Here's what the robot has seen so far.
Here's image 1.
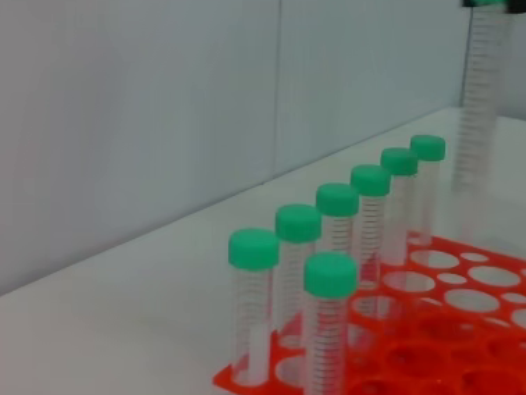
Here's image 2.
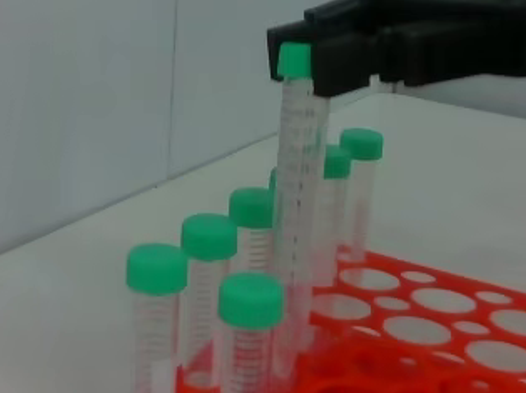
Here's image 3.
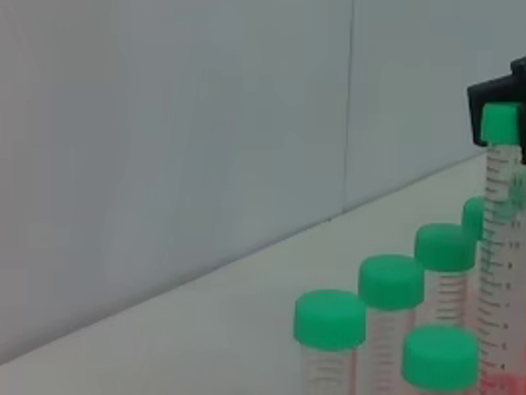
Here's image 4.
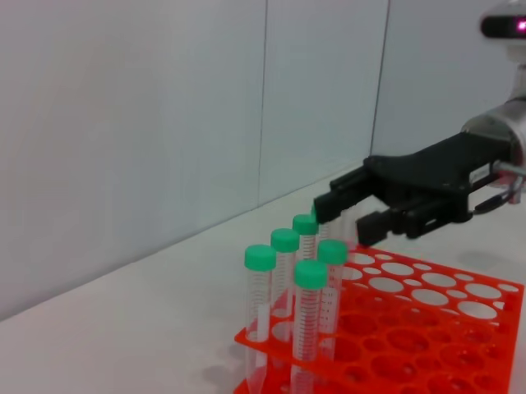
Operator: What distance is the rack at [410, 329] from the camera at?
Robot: 14.7 in
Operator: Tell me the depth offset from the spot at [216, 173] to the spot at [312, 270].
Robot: -12.8 in
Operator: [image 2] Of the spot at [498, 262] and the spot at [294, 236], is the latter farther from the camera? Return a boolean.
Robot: false
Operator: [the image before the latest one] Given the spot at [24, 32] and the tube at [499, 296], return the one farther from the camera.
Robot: the spot at [24, 32]
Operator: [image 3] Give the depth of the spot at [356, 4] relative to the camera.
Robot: 27.6 in
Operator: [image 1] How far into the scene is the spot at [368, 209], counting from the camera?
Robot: 16.9 in
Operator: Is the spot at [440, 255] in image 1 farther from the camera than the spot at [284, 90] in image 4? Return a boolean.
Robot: false
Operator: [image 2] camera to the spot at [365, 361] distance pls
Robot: 16.7 in
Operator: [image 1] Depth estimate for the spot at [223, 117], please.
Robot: 26.6 in
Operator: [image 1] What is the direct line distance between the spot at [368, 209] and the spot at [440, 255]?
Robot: 5.5 in
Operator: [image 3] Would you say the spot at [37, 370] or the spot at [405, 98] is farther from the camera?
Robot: the spot at [405, 98]
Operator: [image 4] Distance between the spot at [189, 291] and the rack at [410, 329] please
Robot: 9.1 in
